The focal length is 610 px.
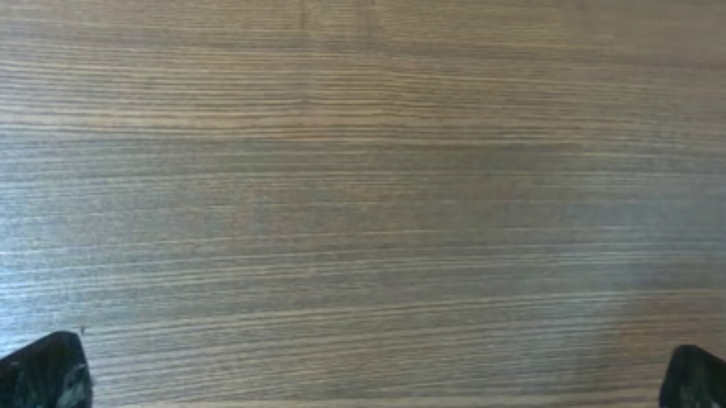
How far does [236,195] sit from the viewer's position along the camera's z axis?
11.26 inches

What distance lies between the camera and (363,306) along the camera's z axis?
28.1 cm

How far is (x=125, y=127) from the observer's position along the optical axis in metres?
0.286

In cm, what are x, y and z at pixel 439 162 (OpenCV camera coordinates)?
(3.9, -2.2, 30.8)

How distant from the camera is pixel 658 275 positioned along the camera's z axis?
31.1cm

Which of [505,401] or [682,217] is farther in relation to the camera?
[682,217]

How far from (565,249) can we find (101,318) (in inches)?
8.66

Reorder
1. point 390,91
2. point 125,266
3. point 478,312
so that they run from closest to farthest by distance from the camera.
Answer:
1. point 125,266
2. point 478,312
3. point 390,91

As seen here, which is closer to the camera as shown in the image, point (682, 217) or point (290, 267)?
point (290, 267)

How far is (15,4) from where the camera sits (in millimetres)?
294

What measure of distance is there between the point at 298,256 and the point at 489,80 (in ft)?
0.470

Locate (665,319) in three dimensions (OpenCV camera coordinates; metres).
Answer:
(0.154, 0.059, 0.305)

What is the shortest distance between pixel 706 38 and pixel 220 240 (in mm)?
319

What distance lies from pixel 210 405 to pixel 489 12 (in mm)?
252

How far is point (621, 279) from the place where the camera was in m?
0.307

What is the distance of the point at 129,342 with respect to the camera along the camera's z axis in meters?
0.261

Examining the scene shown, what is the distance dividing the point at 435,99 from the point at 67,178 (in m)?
0.183

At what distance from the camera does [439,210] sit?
0.301 metres

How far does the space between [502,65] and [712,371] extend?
270 mm

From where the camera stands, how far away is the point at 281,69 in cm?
30.8

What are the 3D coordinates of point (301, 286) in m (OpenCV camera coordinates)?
(-0.028, 0.037, 0.279)

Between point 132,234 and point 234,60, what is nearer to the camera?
point 132,234

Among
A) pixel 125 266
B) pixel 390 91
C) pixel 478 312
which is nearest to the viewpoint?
pixel 125 266
